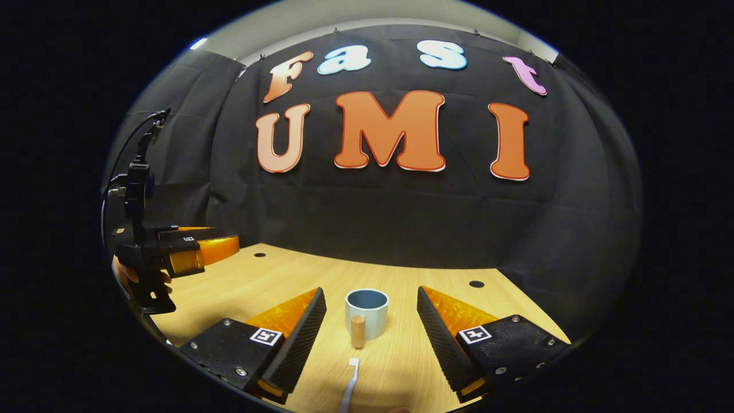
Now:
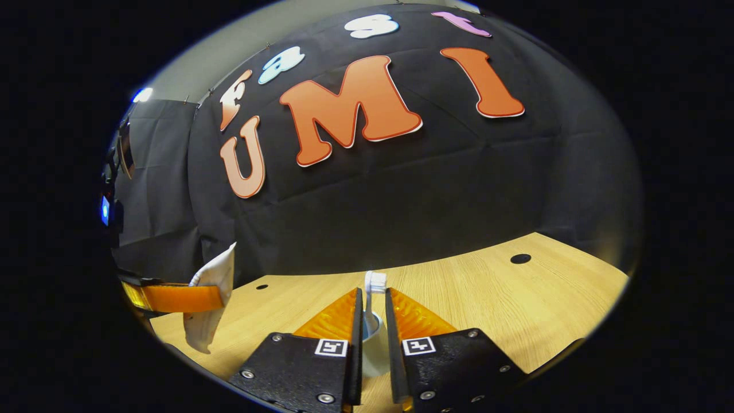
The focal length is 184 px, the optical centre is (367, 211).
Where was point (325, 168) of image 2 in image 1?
[355, 174]
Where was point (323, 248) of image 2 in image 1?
[328, 234]
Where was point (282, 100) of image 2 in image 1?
[338, 101]
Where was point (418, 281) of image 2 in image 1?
[399, 280]
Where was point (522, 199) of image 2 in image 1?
[494, 241]
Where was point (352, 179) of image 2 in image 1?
[374, 190]
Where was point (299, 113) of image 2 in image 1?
[350, 120]
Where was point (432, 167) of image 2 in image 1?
[437, 200]
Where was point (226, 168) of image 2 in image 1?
[258, 138]
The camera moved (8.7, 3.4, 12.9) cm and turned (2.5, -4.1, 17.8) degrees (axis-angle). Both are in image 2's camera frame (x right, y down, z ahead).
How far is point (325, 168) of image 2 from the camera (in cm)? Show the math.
Match in image 1: (355, 174)
Lens distortion: too large to triangulate
Depth: about 50.8 cm
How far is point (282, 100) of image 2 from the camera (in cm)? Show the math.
Match in image 1: (338, 101)
Lens distortion: too large to triangulate
Depth: about 45.1 cm
